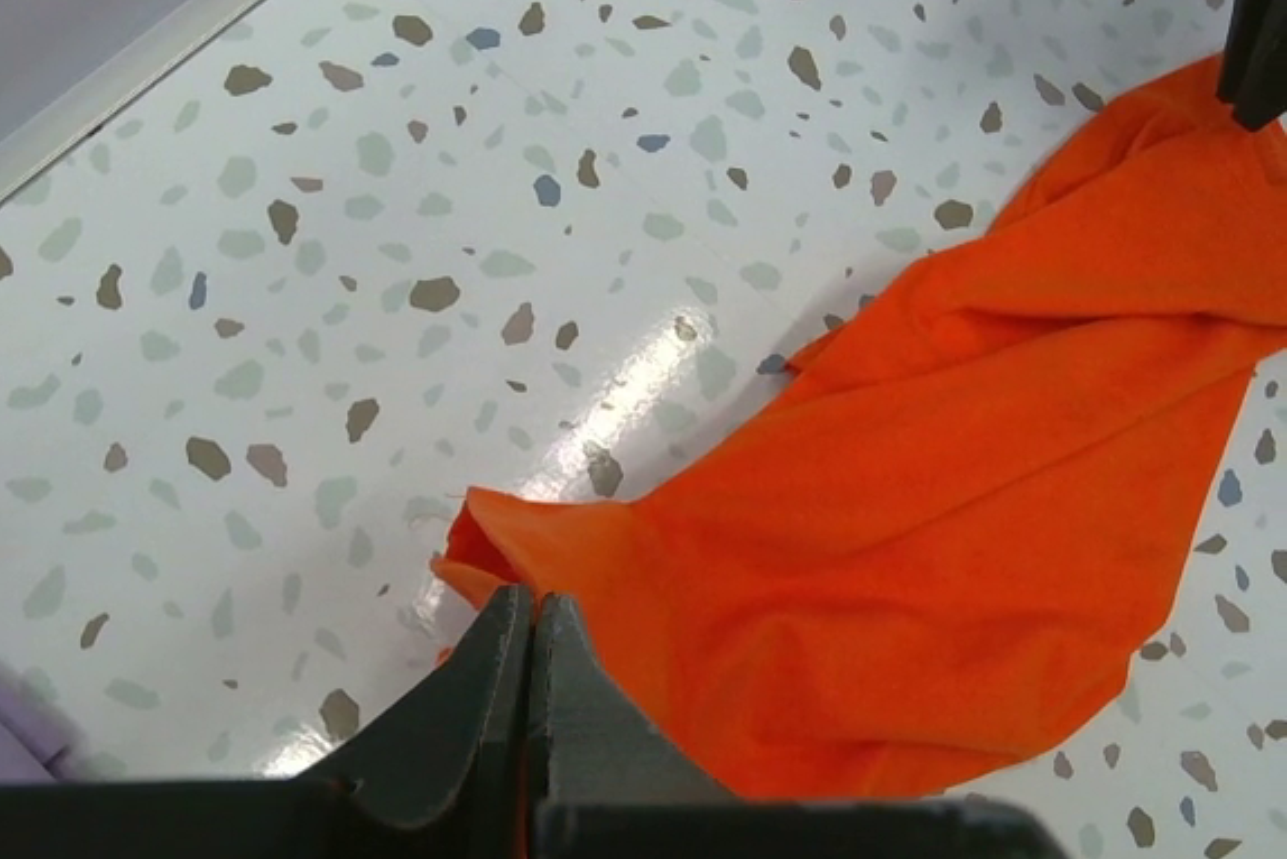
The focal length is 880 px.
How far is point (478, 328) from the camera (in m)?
0.370
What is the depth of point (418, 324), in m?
0.366
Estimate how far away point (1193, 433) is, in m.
0.398
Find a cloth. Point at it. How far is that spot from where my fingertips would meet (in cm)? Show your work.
Where the fingertips would meet: pixel (535, 607), depth ≈ 14.8 cm
Cloth: pixel (911, 577), depth ≈ 34.6 cm
Forward = object depth − fingertip depth = 34.6 − 14.8 = 19.8 cm
Right of the fingertips ≈ 13.8 cm
Down from the fingertips ≈ 2.1 cm
Straight-line distance = √(forward² + right² + down²) = √(19.8² + 13.8² + 2.1²) = 24.2 cm
